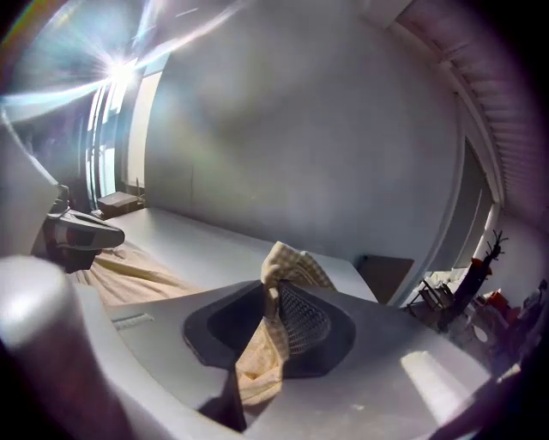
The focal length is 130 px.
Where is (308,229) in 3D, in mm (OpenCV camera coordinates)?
(182, 63, 666)

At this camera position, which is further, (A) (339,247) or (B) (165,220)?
(A) (339,247)

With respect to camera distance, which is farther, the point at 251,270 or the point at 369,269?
the point at 369,269

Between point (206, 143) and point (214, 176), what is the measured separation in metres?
0.176

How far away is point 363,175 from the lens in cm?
56.5

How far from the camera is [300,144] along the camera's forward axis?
539mm

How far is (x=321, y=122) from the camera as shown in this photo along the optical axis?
19.61 inches

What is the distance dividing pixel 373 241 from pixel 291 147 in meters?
0.718

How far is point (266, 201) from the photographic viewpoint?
63.0 cm

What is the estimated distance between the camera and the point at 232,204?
0.644 m

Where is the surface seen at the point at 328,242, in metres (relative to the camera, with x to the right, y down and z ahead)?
(0.303, 0.139, 0.686)

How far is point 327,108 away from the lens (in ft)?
1.552

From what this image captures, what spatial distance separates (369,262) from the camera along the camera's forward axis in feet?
2.280

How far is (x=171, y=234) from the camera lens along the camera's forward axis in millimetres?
474

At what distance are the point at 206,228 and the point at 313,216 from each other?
0.533 meters

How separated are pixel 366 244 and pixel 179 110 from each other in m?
1.324

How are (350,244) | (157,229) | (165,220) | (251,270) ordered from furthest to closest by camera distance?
(350,244)
(165,220)
(157,229)
(251,270)
